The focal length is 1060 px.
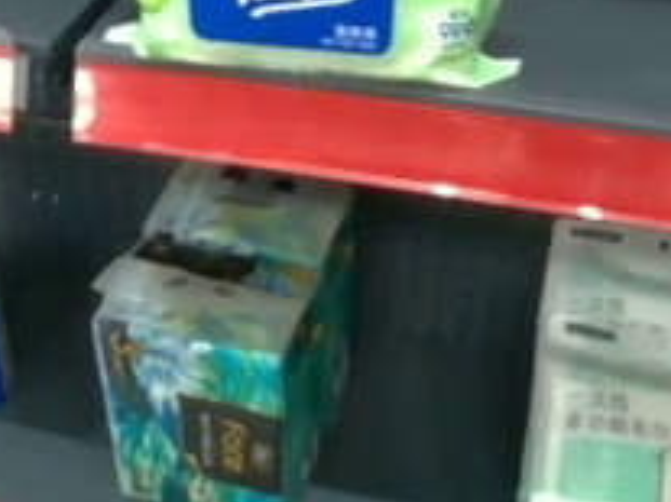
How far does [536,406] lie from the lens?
2.552ft

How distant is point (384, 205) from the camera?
89.3 centimetres

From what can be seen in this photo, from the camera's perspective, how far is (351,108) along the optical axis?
0.510 m

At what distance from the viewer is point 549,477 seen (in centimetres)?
74.6

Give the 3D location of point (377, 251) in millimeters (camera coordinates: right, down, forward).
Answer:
(35, 2, 914)

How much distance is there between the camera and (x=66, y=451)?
32.15 inches

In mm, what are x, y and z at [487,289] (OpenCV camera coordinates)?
(128, 35, 915)

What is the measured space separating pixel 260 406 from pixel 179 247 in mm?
123

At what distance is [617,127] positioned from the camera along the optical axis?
19.51 inches

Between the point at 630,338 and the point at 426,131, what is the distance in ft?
1.207

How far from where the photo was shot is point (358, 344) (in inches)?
36.86

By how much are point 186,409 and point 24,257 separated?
1.109 ft

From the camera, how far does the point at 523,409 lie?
0.894 m

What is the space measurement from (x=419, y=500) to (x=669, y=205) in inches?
15.18

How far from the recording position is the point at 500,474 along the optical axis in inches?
32.92

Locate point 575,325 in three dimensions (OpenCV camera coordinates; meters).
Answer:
(0.178, 0.058, 0.810)
